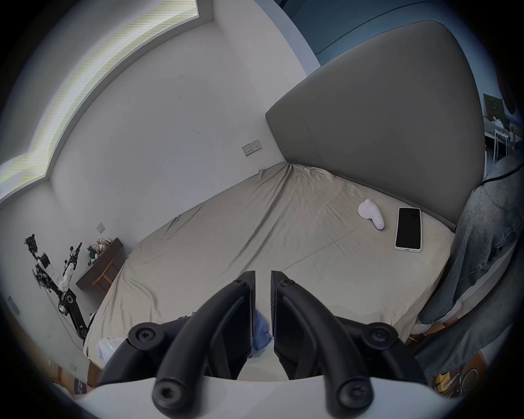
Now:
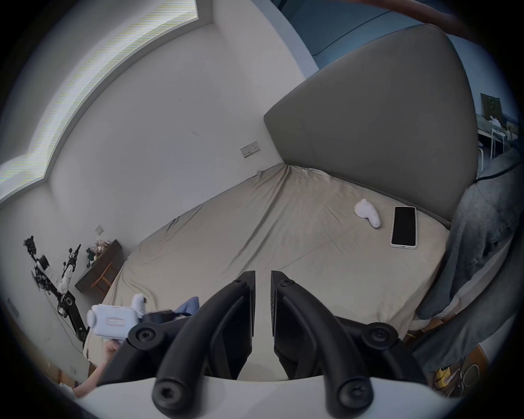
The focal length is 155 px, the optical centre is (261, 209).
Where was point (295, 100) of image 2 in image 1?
[297, 98]
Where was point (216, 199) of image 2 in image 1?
[218, 198]
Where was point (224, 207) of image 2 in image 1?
[225, 206]
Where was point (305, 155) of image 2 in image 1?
[307, 154]
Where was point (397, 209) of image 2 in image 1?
[401, 210]
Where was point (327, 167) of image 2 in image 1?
[330, 166]
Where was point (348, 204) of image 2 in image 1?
[352, 204]
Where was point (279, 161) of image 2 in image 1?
[281, 160]
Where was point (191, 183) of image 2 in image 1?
[192, 182]
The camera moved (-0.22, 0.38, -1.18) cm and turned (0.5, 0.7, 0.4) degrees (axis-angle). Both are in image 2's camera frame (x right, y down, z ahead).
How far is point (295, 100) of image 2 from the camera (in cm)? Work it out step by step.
Same point in image 1: (297, 98)
Lens distortion: too large to triangulate
Depth by eye ≈ 65.2 cm
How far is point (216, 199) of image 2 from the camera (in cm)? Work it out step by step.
Same point in image 1: (218, 198)
Lens distortion: small
Corrected for the turn = (218, 198) rotated by (-0.5, -0.7, -0.4) degrees = (216, 200)
Shift in y = 200 − 199 = 1 px, too small to triangulate
Depth by eye ≈ 139.0 cm
